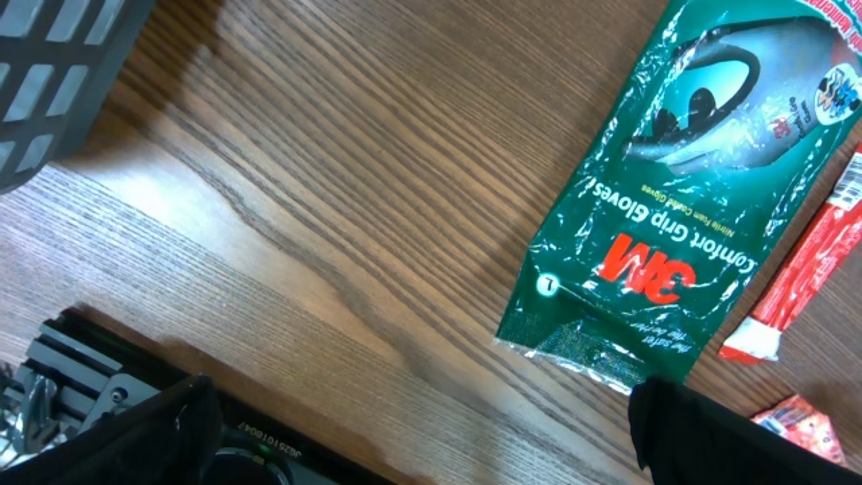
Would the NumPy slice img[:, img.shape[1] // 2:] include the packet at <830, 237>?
yes
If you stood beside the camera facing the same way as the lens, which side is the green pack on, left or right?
right
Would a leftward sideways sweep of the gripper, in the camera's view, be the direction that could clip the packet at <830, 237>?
no
